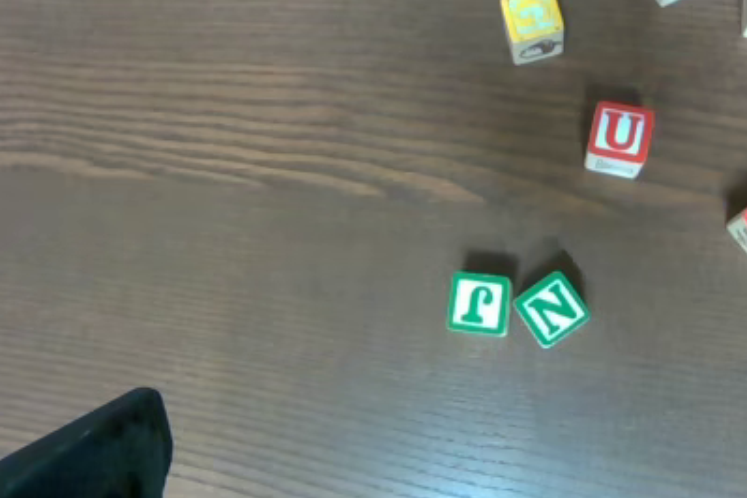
Please work out how wide the green-edged block seen at x=551, y=306 is. Answer in a sentence.
For the green-edged block seen at x=551, y=306, the width is 2.9 centimetres.
If you measured straight from the green-edged block seen at x=551, y=306 to the yellow block seen at x=530, y=4 with a ruler, what would you get? Answer in a sentence.
Taking depth into account, the green-edged block seen at x=551, y=306 and the yellow block seen at x=530, y=4 are 16.8 centimetres apart.
